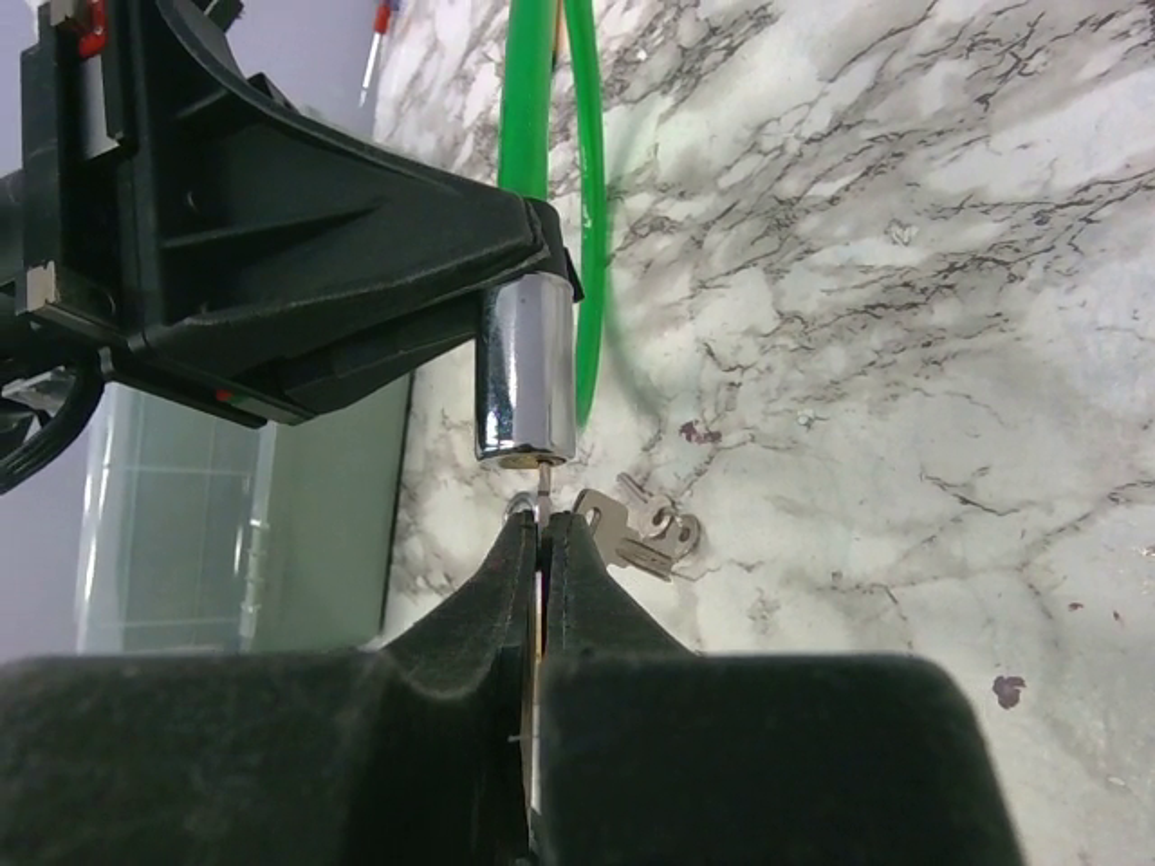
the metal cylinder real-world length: 4.0 centimeters
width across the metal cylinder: 2.0 centimeters
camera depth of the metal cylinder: 14.4 centimeters
